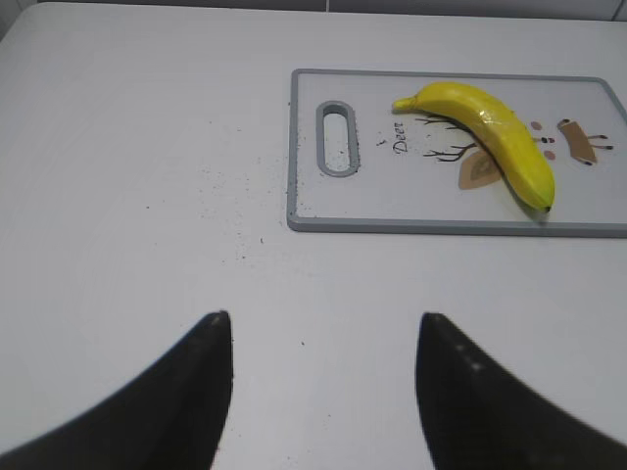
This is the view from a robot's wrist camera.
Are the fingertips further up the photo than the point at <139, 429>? Yes
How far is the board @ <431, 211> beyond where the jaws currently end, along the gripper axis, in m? 0.300 meters
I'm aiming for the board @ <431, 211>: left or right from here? Right
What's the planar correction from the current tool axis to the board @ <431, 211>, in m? Right: 0.097 meters, down: 0.068 meters
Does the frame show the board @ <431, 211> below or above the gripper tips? Above
